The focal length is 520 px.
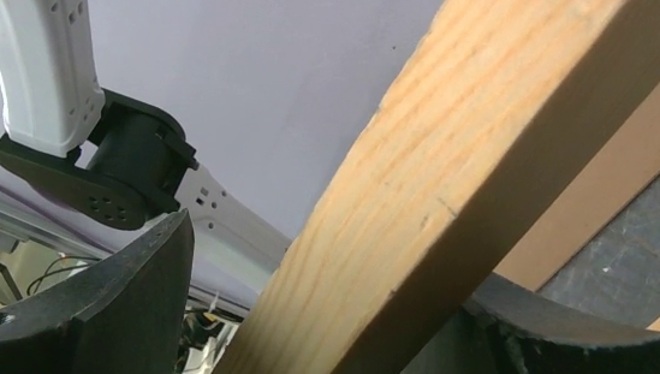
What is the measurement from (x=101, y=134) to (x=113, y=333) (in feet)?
1.249

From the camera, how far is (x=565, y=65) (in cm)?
6.6

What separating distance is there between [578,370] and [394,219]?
3.6cm

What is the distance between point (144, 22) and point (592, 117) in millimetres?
772

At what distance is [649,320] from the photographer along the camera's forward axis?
1.193 ft

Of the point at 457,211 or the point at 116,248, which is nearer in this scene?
the point at 457,211

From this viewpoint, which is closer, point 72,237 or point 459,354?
point 459,354

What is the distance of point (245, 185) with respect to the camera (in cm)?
85.5

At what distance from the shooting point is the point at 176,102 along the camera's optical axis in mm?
790

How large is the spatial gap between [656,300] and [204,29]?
638 millimetres

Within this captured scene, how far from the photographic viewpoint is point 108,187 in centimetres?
38.8

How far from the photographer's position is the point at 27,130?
14.39 inches

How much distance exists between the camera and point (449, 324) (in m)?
0.089

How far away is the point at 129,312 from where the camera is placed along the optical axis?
8.9 centimetres

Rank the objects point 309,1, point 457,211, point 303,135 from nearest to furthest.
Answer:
point 457,211, point 309,1, point 303,135

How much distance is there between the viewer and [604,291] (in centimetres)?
40.6

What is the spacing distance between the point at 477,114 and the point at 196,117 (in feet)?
2.530

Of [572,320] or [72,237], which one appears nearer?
[572,320]

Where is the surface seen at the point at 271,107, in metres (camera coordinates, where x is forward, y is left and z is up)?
(0.805, 0.093, 0.125)

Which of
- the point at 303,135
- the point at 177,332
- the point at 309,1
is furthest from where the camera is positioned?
the point at 303,135

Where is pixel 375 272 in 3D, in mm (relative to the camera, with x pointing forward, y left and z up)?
(83, -7, -13)

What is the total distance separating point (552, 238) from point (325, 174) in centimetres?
43.7

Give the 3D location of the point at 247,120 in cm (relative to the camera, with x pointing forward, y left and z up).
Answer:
(81.1, 13.2, 10.5)
